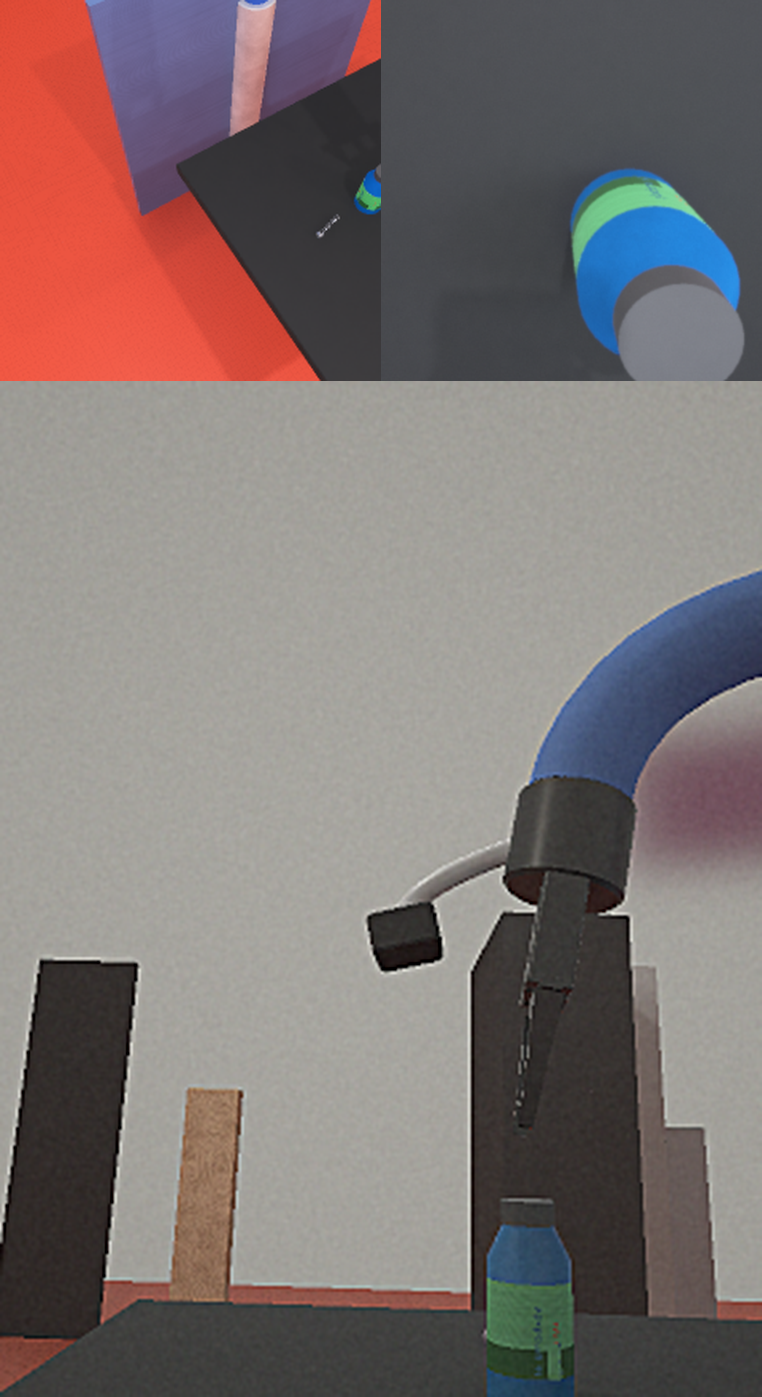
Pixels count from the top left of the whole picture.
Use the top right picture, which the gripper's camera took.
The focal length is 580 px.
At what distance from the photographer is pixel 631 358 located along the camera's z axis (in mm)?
145

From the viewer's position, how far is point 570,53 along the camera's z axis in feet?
0.745

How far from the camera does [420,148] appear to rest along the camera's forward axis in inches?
9.18

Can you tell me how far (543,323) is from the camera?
9.92 inches

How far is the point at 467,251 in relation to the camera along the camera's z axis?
0.244m

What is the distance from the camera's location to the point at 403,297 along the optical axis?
24.7 cm
